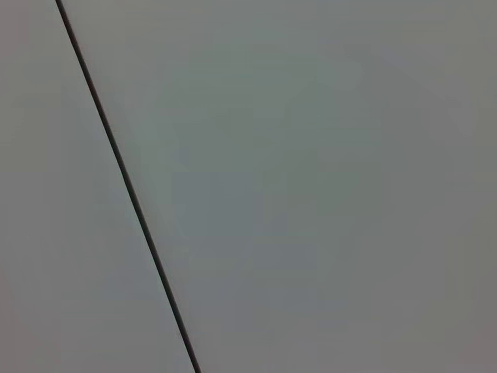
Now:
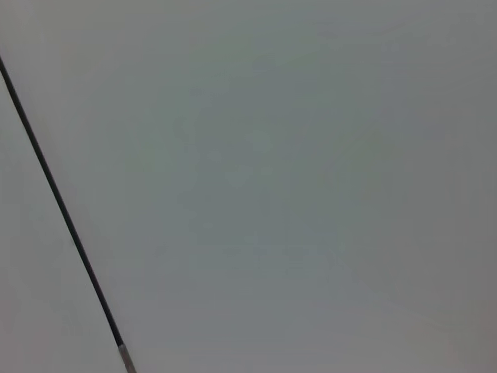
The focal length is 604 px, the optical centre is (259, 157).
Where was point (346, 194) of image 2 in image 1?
[453, 290]
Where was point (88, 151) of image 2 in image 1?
[197, 243]
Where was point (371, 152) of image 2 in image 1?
[478, 246]
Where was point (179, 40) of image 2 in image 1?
[284, 135]
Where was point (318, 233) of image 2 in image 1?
[425, 331]
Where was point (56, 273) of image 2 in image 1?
[165, 366]
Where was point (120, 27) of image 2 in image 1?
[229, 124]
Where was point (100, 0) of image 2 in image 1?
[212, 99]
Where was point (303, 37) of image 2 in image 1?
[405, 130]
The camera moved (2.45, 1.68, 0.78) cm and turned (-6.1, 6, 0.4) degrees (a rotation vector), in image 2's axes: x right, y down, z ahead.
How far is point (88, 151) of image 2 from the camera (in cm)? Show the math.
Match in image 1: (197, 243)
Lens distortion: small
Without the rotation = (197, 243) rotated by (6.1, -6, -0.4) degrees = (133, 180)
Parallax in x = 133 - 88 = 45 px
Pixels from centre = 133 - 259 = -126 px
Depth = (focal length * move right - pixels from centre * move ahead) / parallax = (604 * 2.45 - (-126) * 0.78) / 45 = (1479.8 - (-98.28)) / 45 = 1578.08 / 45 = 35.1 cm
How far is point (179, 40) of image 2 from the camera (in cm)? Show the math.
Match in image 1: (284, 135)
Lens distortion: small
Without the rotation = (284, 135) rotated by (6.1, -6, -0.4) degrees = (220, 70)
Parallax in x = 220 - 179 = 41 px
Pixels from centre = 220 - 259 = -39 px
Depth = (focal length * move right - pixels from centre * move ahead) / parallax = (604 * 2.45 - (-39) * 0.78) / 41 = (1479.8 - (-30.42)) / 41 = 1510.22 / 41 = 36.8 cm
